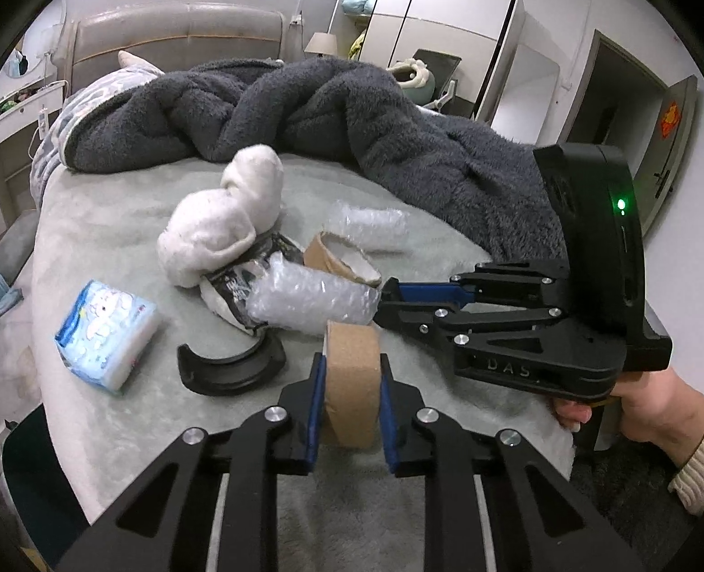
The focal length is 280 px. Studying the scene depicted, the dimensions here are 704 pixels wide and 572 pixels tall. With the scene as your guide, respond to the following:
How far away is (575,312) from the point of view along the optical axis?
10.2 centimetres

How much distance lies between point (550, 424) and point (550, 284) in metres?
0.097

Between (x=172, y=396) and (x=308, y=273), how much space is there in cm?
9.5

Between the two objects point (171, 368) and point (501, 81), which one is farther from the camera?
point (501, 81)

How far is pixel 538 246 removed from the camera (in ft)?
0.688

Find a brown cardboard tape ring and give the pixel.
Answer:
(352, 377)

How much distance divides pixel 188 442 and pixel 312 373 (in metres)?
0.054

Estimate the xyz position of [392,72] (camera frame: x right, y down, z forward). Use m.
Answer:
(0.282, -1.489, 1.508)

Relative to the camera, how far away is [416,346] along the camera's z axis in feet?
0.555

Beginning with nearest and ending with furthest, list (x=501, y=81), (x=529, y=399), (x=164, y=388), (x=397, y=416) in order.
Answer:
(x=397, y=416) < (x=164, y=388) < (x=529, y=399) < (x=501, y=81)

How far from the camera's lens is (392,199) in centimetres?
33.0

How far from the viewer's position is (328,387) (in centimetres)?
9.9

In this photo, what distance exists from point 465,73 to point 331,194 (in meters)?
1.947

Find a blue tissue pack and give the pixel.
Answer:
(106, 336)

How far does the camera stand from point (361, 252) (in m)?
0.200

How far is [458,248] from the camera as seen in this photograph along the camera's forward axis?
10.76 inches

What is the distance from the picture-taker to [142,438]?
9.0cm

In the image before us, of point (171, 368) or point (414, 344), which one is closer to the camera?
point (171, 368)

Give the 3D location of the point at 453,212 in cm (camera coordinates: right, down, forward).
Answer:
(11.6, -8.4, 29.6)
